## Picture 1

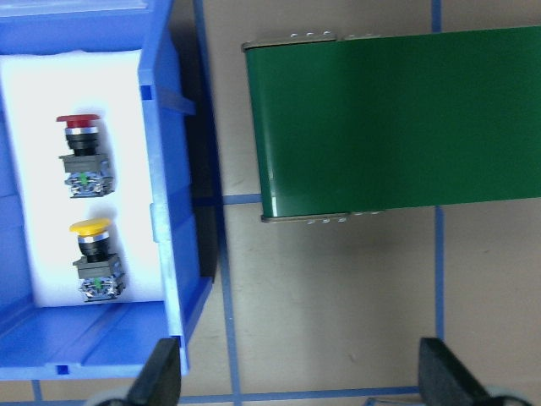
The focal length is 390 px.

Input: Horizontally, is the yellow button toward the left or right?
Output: Left.
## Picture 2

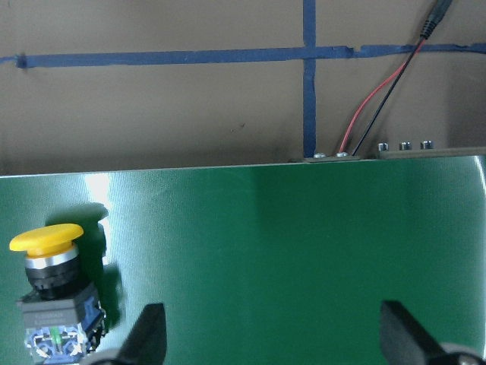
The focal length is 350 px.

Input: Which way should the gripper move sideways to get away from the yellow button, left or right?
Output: Right.
